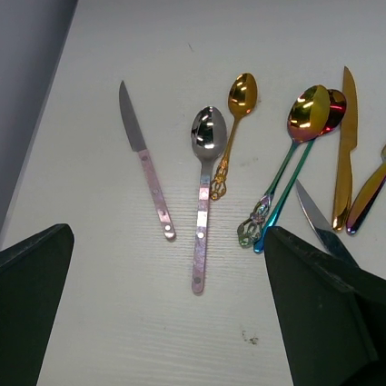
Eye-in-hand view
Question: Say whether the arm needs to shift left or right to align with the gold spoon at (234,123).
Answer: Right.

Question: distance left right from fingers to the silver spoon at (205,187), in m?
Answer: Right by 0.032 meters.

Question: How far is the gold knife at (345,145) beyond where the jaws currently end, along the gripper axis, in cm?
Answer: 20.7 centimeters.

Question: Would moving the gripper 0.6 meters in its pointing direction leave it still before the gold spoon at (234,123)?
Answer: No.

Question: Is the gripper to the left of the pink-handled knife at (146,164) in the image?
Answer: No.

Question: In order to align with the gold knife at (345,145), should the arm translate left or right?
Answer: Right.

